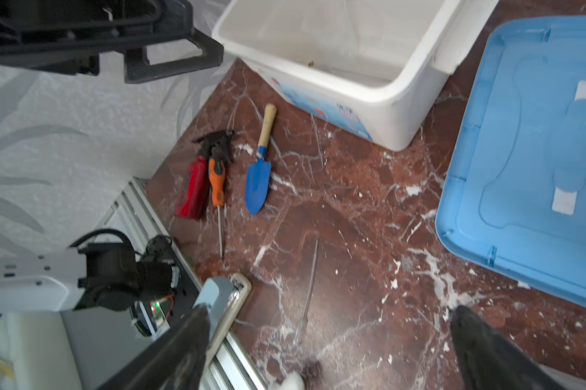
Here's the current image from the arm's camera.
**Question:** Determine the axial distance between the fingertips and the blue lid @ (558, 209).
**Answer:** Roughly 16.8 cm.

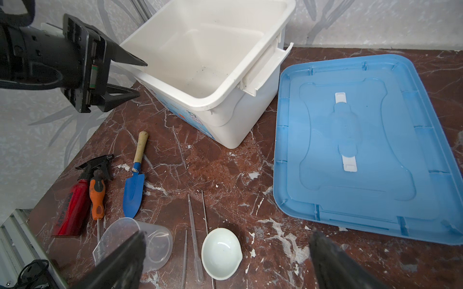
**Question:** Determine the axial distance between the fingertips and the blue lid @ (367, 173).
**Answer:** Roughly 15.5 cm.

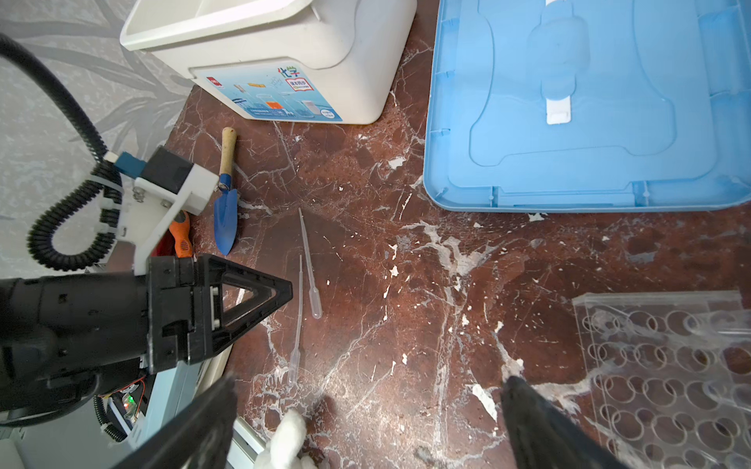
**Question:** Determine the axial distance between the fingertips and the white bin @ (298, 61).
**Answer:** Roughly 24.7 cm.

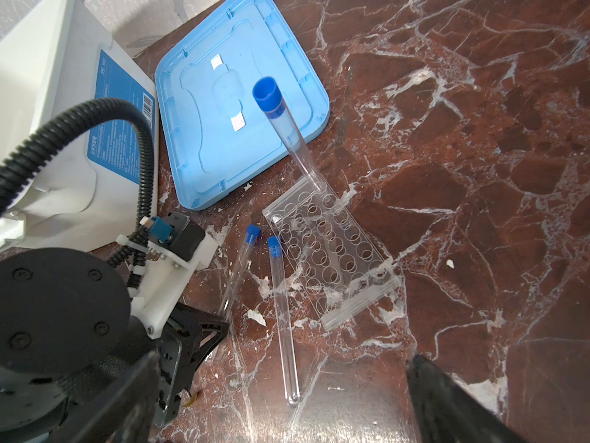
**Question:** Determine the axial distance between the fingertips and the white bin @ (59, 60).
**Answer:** Roughly 27.7 cm.

